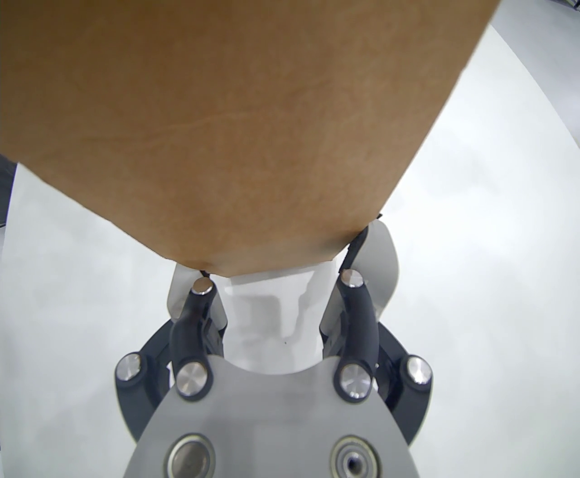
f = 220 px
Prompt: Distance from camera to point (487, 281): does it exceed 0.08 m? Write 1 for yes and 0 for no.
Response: 1

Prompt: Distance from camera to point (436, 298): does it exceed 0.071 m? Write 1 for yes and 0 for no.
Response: 1

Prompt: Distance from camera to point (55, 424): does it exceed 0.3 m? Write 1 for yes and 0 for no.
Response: 0

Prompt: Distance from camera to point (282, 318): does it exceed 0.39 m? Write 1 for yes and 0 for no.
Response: 0

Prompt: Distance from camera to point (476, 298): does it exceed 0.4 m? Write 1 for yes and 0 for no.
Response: 0

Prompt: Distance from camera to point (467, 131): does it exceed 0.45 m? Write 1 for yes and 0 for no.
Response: 0

